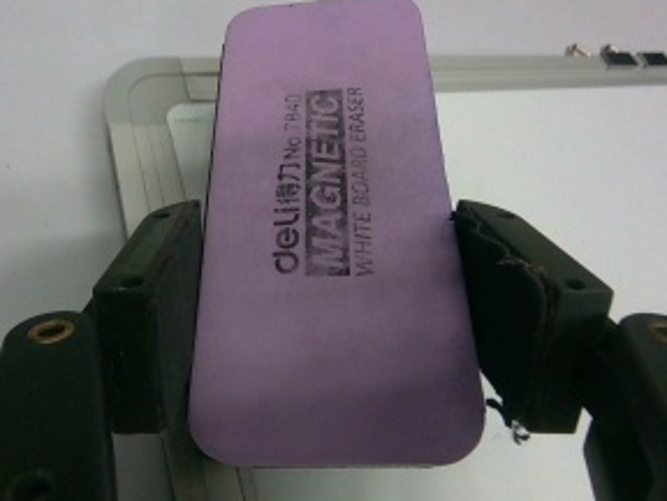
Query: For my lab report, what is the width of the purple eraser?
Result: It measures about 47 millimeters.
Query: What's the distance to the purple eraser from the camera position?
Result: I'd say 84 millimeters.
